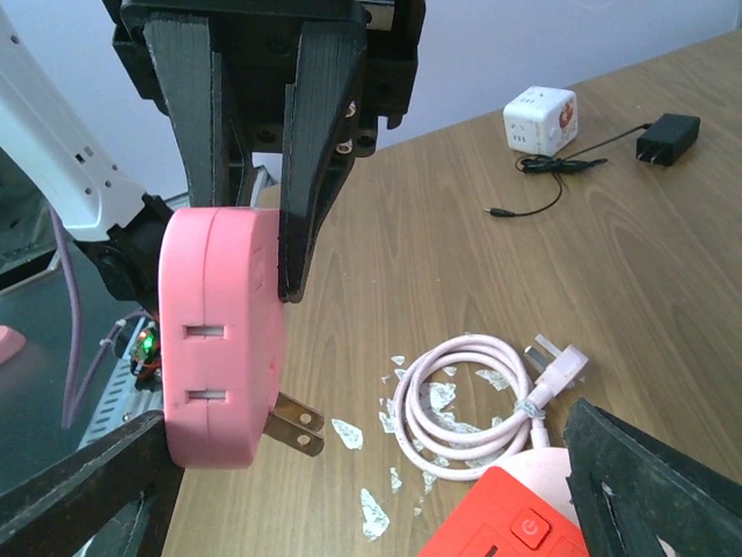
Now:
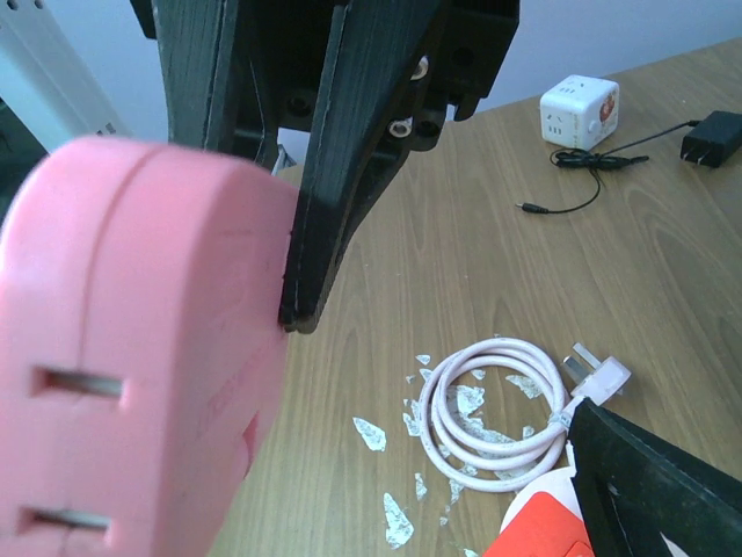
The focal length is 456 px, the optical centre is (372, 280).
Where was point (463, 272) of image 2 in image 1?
[435, 276]
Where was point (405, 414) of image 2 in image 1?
[380, 413]
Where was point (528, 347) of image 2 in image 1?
[495, 342]
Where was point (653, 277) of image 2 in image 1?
[612, 271]
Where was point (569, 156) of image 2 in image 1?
[533, 162]
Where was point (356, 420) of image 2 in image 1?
[334, 421]
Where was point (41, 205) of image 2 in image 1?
moved
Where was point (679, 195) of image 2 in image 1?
[636, 193]
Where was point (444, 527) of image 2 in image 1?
[418, 517]
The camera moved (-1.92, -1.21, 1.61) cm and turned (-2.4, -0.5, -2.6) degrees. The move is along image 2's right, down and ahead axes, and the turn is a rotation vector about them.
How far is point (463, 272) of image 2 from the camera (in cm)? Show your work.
Same point in image 1: (435, 276)
Lens distortion: small
With the camera's turn undone = (435, 276) rotated by (2.4, 0.5, 2.6) degrees = (440, 260)
Parallax in x = 440 - 463 = -23 px
Pixels from centre = 440 - 372 = 68 px
Depth = (focal length * move right - pixels from centre * move ahead) / parallax = (456 * (-1.92) - 68 * 1.61) / (-23) = (-875.52 - 109.48) / (-23) = -985 / (-23) = 42.8 cm
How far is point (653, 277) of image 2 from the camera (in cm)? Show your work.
Same point in image 1: (612, 271)
Lens distortion: small
With the camera's turn undone = (612, 271) rotated by (2.4, 0.5, 2.6) degrees = (618, 263)
Parallax in x = 618 - 653 = -35 px
Pixels from centre = 618 - 372 = 246 px
Depth = (focal length * move right - pixels from centre * move ahead) / parallax = (456 * (-1.92) - 246 * 1.61) / (-35) = (-875.52 - 396.06) / (-35) = -1271.58 / (-35) = 36.3 cm
